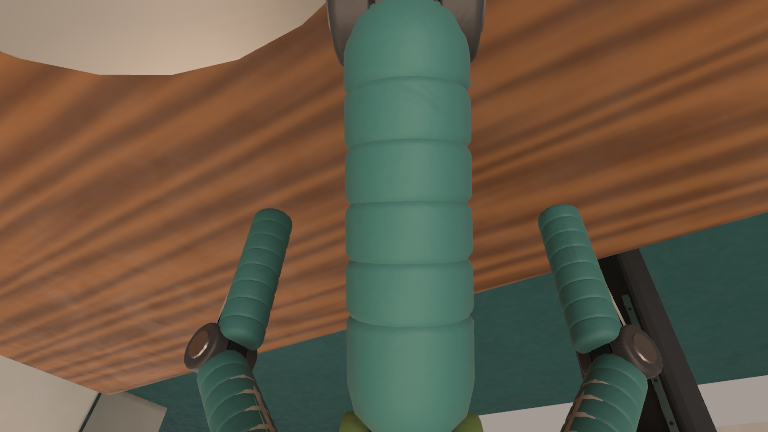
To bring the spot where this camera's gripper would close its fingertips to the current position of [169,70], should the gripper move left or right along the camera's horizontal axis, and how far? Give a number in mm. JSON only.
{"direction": "left", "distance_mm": 47}

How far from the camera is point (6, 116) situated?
0.241 meters

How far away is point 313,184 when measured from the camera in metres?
0.263

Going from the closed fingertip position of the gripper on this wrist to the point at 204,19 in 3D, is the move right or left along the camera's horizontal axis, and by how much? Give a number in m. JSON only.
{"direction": "left", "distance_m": 0.038}

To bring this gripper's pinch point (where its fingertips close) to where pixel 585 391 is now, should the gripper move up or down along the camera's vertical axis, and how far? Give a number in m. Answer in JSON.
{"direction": "down", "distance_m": 0.062}

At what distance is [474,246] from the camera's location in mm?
295

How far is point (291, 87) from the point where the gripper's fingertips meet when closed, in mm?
110

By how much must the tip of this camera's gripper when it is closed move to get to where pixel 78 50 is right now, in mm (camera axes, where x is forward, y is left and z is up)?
(-55, 63, 10)

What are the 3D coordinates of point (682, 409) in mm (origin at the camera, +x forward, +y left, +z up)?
(600, -417, -271)

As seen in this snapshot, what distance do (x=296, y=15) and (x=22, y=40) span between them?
5.0 cm

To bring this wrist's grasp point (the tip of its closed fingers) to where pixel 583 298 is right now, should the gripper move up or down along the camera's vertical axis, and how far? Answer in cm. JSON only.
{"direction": "down", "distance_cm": 4.3}

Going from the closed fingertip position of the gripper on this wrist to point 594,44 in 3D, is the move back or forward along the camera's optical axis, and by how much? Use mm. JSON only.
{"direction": "forward", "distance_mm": 58}

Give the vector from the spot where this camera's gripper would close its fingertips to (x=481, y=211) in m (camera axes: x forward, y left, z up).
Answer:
(0.139, -0.053, -0.016)

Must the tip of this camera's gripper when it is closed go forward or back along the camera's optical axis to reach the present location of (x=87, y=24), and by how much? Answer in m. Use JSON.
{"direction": "back", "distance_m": 0.058}

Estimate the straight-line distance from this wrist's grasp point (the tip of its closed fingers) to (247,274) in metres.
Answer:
0.063

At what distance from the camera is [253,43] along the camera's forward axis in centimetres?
7.3

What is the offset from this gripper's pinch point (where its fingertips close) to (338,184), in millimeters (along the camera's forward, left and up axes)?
(130, 36, 0)

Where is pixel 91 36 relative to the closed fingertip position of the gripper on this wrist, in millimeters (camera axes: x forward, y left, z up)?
(-57, 59, 12)
